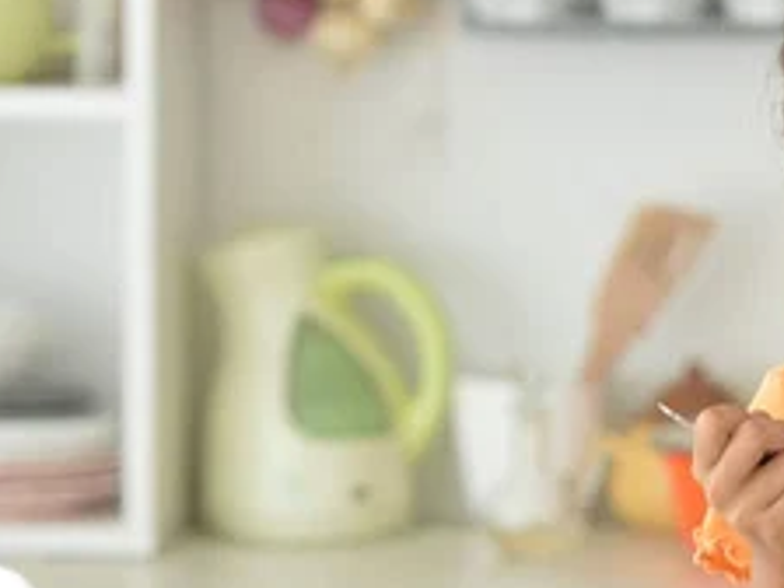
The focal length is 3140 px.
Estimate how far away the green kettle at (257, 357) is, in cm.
325.2
